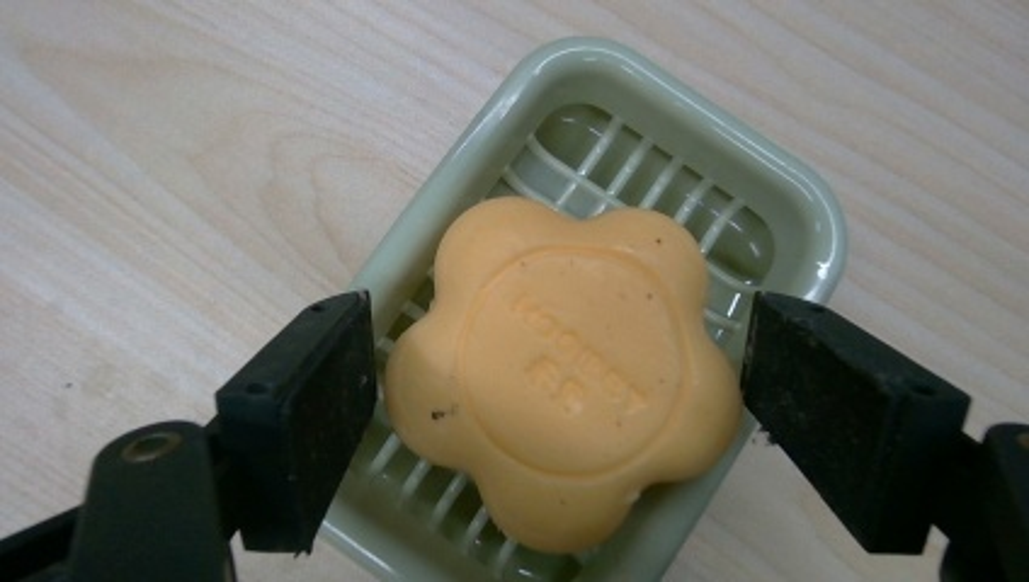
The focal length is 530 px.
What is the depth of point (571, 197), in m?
0.13
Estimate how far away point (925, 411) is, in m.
0.06
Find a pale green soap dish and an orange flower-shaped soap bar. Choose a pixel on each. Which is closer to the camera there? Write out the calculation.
Pale green soap dish: pixel (595, 137), depth ≈ 12.8 cm
Orange flower-shaped soap bar: pixel (561, 391), depth ≈ 7.6 cm
Compare the depths: 7.6 < 12.8
Closer to the camera: orange flower-shaped soap bar
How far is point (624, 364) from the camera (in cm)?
7.7
